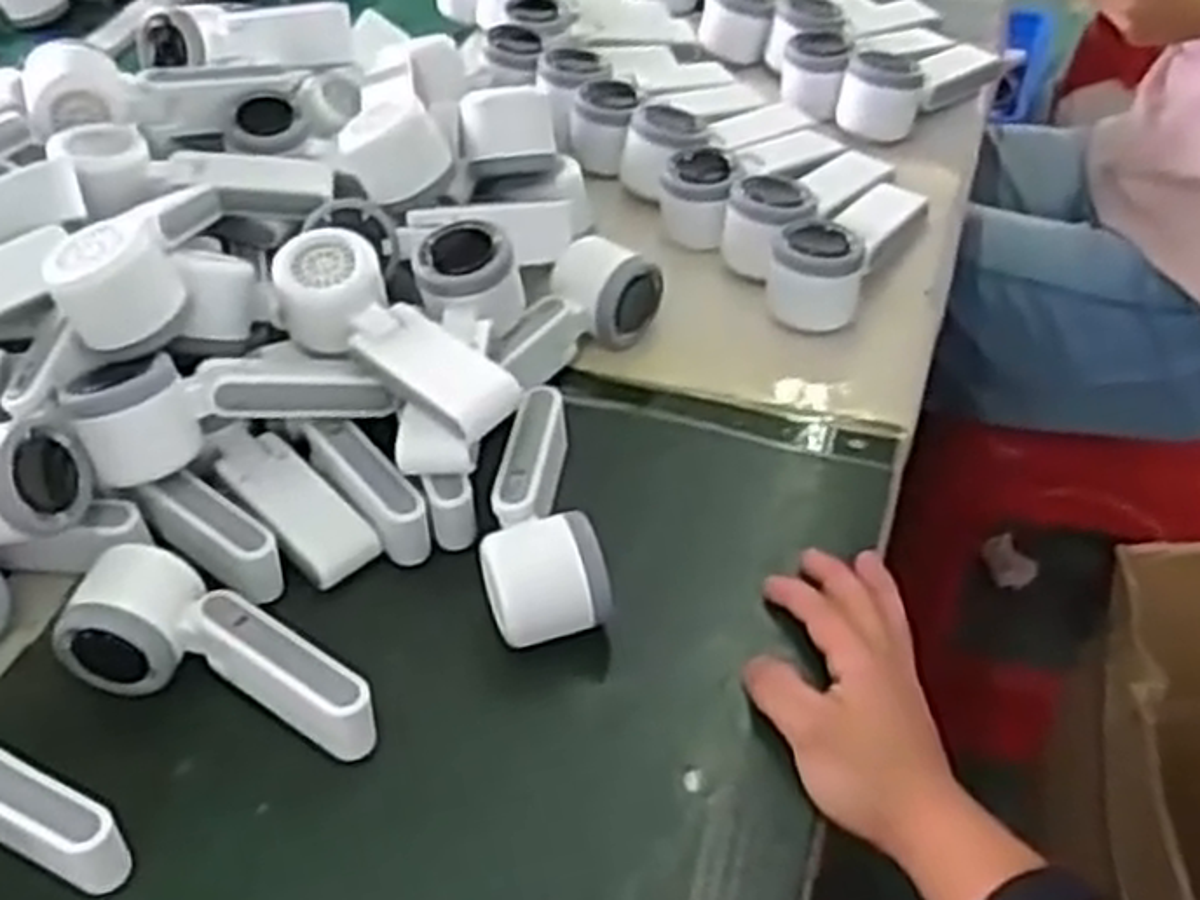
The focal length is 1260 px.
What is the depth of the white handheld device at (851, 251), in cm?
83.1
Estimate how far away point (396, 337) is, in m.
0.659
